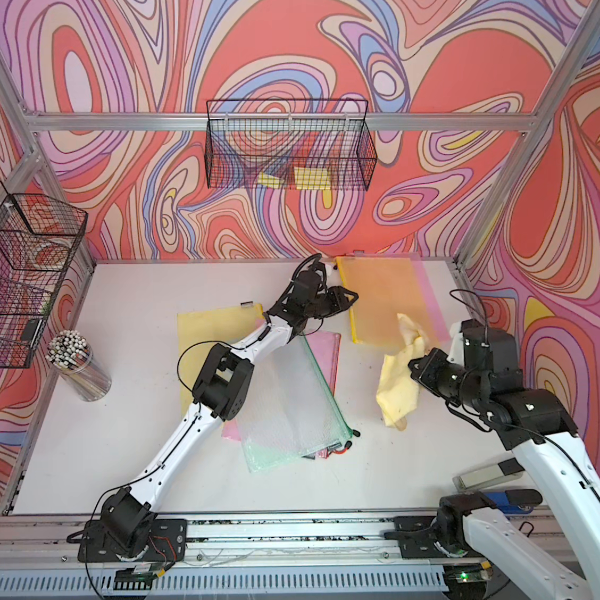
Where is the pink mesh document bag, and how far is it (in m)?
(442, 327), 1.076 m
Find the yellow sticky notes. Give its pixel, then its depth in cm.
(307, 180), 84.5 cm
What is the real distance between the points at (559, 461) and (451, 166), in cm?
80.4
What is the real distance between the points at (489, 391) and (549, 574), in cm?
23.5
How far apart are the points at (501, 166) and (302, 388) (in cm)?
78.0
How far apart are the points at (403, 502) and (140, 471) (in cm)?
53.1
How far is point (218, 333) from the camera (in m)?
1.06
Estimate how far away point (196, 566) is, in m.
0.72
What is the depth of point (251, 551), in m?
0.74
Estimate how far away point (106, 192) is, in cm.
108.0
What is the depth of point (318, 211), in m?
1.15
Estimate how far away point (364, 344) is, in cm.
102.7
